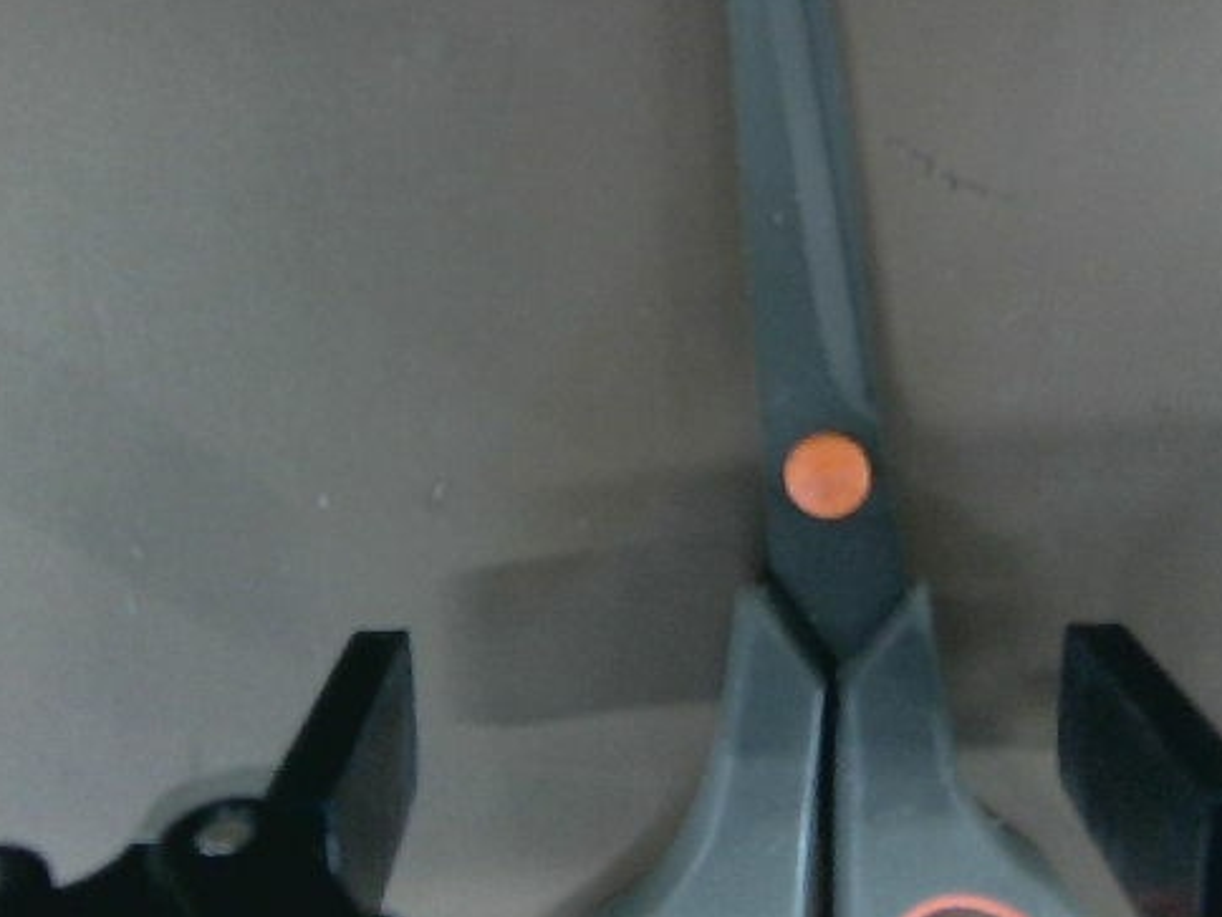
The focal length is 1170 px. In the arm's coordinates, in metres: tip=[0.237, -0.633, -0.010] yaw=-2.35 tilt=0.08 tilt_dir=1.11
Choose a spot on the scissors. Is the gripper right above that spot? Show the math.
Scissors: at (831, 824)
Going straight down, the gripper lands at: (731, 753)
Gap right in the image ~ 0.013 m
Gap up in the image ~ -0.001 m
Image right, in the arm's axes = (cos(yaw), sin(yaw)) = (cos(-2.35), sin(-2.35)) = (-0.703, -0.711)
Image up, in the arm's axes = (-sin(yaw), cos(yaw)) = (0.711, -0.703)
Move = gap right * image right + gap up * image up = 0.013 * (-0.703, -0.711) + (-0.001) * (0.711, -0.703) = (-0.010, -0.009) m
New position = tip + move = (0.237, -0.633) + (-0.010, -0.009) = (0.227, -0.642) m
Distance to move = sqrt((-0.010)**2 + (-0.009)**2) = 0.013 m
Lined up (within 0.02 m)? 0.013 < 0.02, so yes
